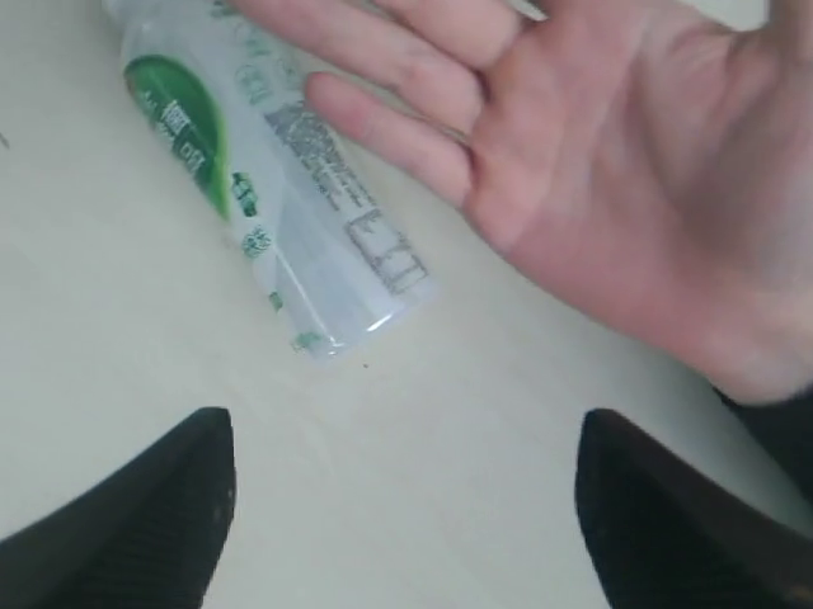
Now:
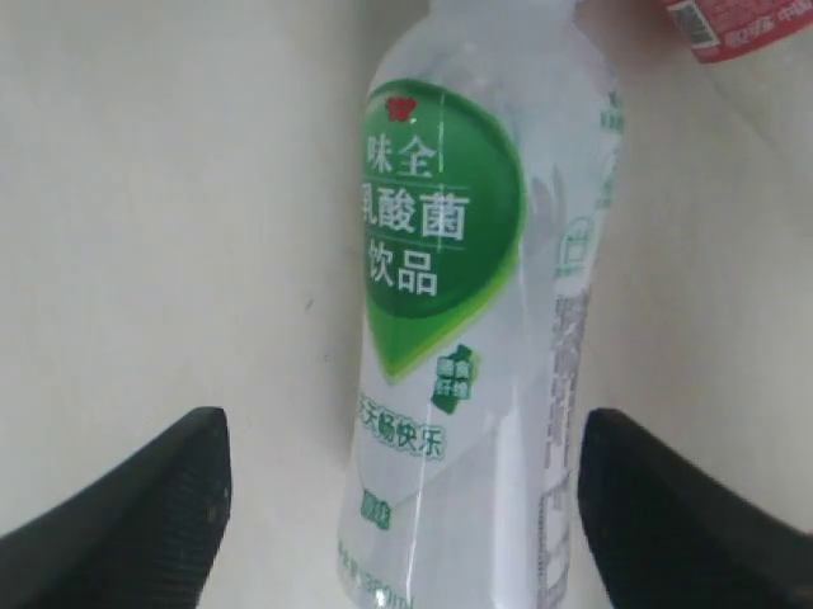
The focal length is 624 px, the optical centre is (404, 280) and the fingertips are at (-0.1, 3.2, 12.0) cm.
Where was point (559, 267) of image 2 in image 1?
[250, 98]
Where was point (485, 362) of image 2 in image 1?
[251, 172]
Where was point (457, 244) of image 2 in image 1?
[191, 125]
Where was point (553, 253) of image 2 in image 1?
[238, 93]
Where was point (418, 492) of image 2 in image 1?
[279, 270]
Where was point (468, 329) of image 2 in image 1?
[229, 163]
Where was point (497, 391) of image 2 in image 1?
[269, 184]
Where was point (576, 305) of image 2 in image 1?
[285, 113]
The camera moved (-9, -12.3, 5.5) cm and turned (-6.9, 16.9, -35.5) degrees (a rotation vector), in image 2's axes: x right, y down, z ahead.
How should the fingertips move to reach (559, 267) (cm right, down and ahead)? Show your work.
Same point in image 1: (250, 98)
Lens distortion: small
Corrected for the turn = (250, 98) rotated by (6.9, -16.9, 35.5) degrees = (221, -130)
Disparity in y = -130 − 267 = -397 px
Pixels from centre = -130 − 280 = -410 px
Depth = (focal length × move down − pixels from centre × move ahead) / disparity = (624 × (-12.3) − (-410) × 5.5) / (-397) = (-7675.2 − (-2255)) / (-397) = -5420.2 / (-397) = 13.7 cm
Right of the camera = (x − centre x) × depth / focal length = (559 − 404) × 13.7 / 624 = 3.4 cm
Down from the camera = (y − centre y) × depth / focal length = (267 − 280) × 13.7 / 624 = -0.3 cm
Offset = (right, down, depth) − fingertips = (3.4, -0.3, 13.7) − (-0.1, 3.2, 12.0) = (3.5, -3.5, 1.7) cm
Would the fingertips close on that exact spot? no
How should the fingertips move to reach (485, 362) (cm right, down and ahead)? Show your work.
Same point in image 1: (251, 172)
Lens distortion: small
Corrected for the turn = (251, 172) rotated by (6.9, -16.9, 35.5) degrees = (172, -60)
Disparity in y = -60 − 362 = -422 px
Pixels from centre = -60 − 280 = -340 px
Depth = (focal length × move down − pixels from centre × move ahead) / disparity = (624 × (-12.3) − (-340) × 5.5) / (-422) = (-7675.2 − (-1870)) / (-422) = -5805.2 / (-422) = 13.8 cm
Right of the camera = (x − centre x) × depth / focal length = (485 − 404) × 13.8 / 624 = 1.8 cm
Down from the camera = (y − centre y) × depth / focal length = (362 − 280) × 13.8 / 624 = 1.8 cm
Offset = (right, down, depth) − fingertips = (1.8, 1.8, 13.8) − (-0.1, 3.2, 12.0) = (1.9, -1.4, 1.8) cm
Would the fingertips close on that exact spot? no
